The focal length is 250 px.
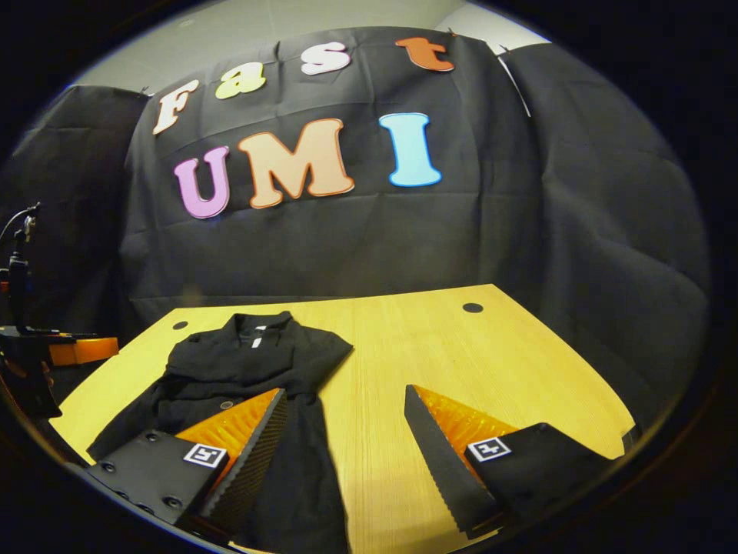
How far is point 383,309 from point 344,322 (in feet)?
0.374

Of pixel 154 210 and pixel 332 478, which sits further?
pixel 154 210

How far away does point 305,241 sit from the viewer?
822 millimetres

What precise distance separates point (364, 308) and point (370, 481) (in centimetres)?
50.5

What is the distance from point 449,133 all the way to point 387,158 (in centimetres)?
23.5

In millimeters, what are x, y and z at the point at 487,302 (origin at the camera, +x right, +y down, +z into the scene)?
(326, 68, 639)

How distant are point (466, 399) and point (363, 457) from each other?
0.169 m

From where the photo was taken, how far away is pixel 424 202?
0.754m

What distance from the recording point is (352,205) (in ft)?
2.549

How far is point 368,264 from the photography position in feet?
2.721

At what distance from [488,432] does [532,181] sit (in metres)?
0.925

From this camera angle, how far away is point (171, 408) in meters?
0.246

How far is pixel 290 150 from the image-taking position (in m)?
0.721

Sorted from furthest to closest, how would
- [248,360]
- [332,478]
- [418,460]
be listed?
1. [248,360]
2. [418,460]
3. [332,478]

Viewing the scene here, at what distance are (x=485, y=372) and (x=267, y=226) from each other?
79.7cm

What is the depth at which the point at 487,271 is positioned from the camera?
2.627 feet

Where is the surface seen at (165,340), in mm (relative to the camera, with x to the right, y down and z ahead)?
(-560, 187, 514)

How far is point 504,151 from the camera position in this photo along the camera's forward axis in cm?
66.9

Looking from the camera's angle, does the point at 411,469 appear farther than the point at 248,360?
No

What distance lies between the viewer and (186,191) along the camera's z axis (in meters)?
0.768

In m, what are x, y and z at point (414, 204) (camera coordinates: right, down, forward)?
(0.147, -0.259, 0.760)

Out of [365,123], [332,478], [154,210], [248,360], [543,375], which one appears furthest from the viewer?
[154,210]

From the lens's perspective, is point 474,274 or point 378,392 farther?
point 474,274
